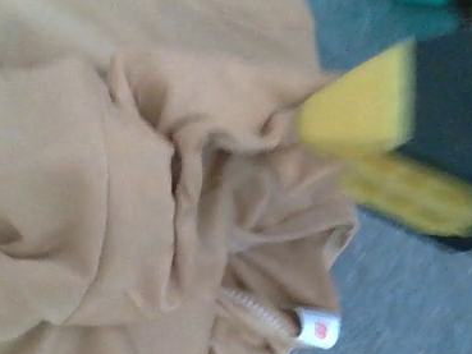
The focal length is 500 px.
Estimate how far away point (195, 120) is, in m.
0.167
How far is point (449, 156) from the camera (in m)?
0.138
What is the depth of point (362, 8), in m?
0.345
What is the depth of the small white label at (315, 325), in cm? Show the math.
Actual size ≈ 1.7 cm
Endpoints: (313, 346), (318, 310)
Size in pixels = √((318 - 313)² + (346 - 310)²) = 36 px
Depth = focal length × actual size / size in pixels = 500 × 1.7 / 36 = 23.6 cm
